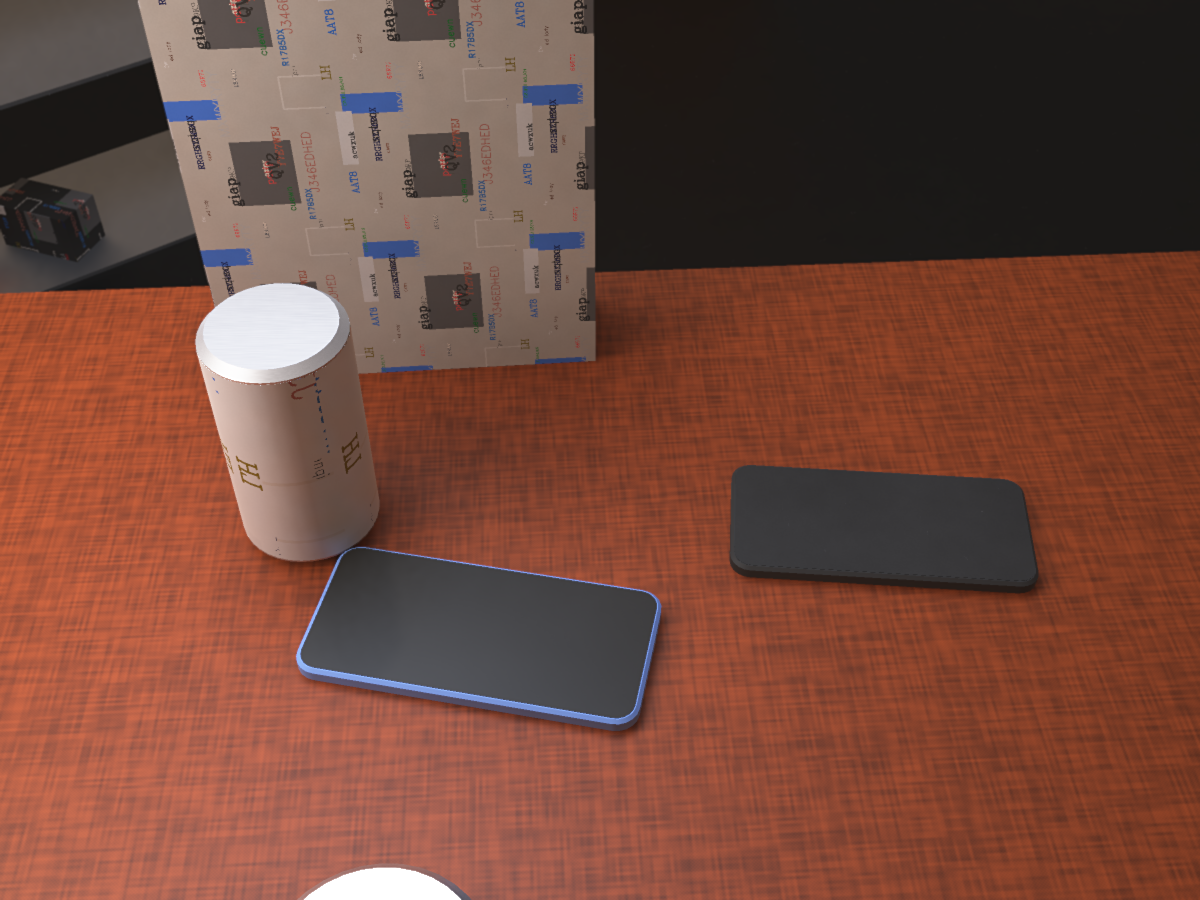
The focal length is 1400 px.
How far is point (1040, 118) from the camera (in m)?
2.25
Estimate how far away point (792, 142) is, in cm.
220.6
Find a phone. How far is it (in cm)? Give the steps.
Location: (881, 529)
Edges: (730, 520), (1031, 537)
Size in pixels = sqrt((1031 - 730)^2 + (537 - 520)^2) = 301 px
Actual size ≈ 14.4 cm
Distance = focal length * actual size / size in pixels = 1400 * 14.4 / 301 = 67.0 cm
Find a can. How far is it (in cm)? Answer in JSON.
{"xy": [291, 419], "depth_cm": 60.0}
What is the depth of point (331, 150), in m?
0.66
